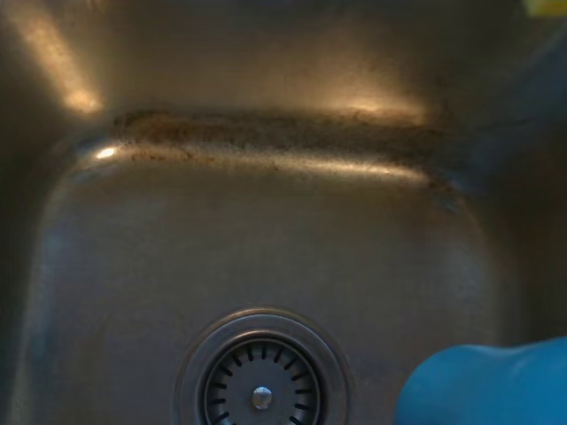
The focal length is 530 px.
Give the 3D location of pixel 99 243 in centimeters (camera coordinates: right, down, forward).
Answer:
(-9.0, 1.3, 25.1)

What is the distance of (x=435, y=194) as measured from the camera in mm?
270

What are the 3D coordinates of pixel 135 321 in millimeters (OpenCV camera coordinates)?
(-71, 48, 243)

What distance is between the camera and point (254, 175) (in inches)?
10.41

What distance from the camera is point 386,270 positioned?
0.846 feet

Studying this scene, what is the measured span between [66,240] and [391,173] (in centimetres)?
16.0

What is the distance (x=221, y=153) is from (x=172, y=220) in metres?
0.041

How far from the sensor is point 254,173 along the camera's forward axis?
0.868 ft

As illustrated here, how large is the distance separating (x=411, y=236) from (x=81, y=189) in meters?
0.162

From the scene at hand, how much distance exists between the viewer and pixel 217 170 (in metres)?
0.263

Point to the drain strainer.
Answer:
[260,381]

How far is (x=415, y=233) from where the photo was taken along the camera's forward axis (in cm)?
26.4

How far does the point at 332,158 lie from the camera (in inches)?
10.50

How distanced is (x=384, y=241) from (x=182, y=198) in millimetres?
101

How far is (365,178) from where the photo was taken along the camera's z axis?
0.879 feet
